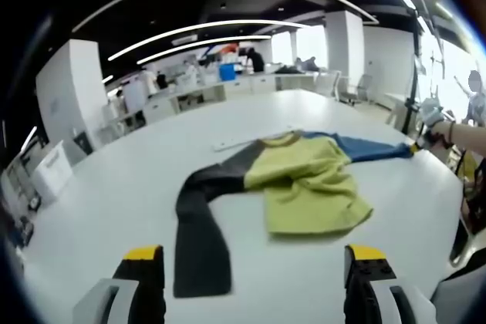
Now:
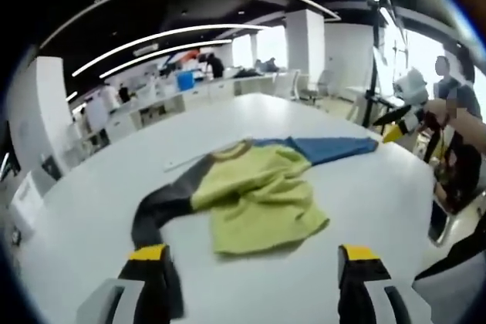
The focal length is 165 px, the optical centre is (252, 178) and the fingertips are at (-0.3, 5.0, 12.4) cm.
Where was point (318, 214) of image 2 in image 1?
[364, 206]
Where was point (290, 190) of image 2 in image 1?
[341, 182]
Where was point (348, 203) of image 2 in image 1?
[387, 200]
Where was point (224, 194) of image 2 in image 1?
[278, 177]
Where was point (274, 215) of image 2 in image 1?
[326, 203]
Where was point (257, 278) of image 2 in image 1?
[308, 260]
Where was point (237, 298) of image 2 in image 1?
[287, 279]
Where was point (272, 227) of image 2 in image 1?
[324, 213]
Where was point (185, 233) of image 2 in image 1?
[237, 210]
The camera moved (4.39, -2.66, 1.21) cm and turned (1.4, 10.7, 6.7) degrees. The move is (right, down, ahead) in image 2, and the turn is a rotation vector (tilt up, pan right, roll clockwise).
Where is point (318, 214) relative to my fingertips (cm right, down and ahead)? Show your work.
Same point in image 1: (364, 206)
Lens distortion: noticeable, but triangulation still works here
With the camera's turn undone = (364, 206) rotated by (-1.4, -10.7, -6.7) degrees = (326, 197)
Parallax in y = 197 - 214 = -17 px
Pixels from centre = 197 - 178 = 19 px
Depth = (focal length * move down - pixels from centre * move ahead) / parallax = (165 * (-2.66) - 19 * 1.21) / (-17) = (-438.9 - 22.99) / (-17) = -461.89 / (-17) = 27.2 cm
Right of the camera ≈ 11.8 cm
Down from the camera ≈ 6.3 cm
From the fingertips = (right, down, depth) - fingertips = (11.8, 6.3, 27.2) - (-0.3, 5.0, 12.4) = (12.1, 1.3, 14.8) cm
Between the fingers? no
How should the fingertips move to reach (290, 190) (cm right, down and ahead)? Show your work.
Same point in image 1: (341, 182)
Lens distortion: too large to triangulate
Depth by eye ≈ 28.7 cm
Right of the camera ≈ 6.8 cm
Down from the camera ≈ 2.2 cm
From the fingertips = (right, down, depth) - fingertips = (6.8, 2.2, 28.7) - (-0.3, 5.0, 12.4) = (7.1, -2.8, 16.3) cm
Between the fingers? no
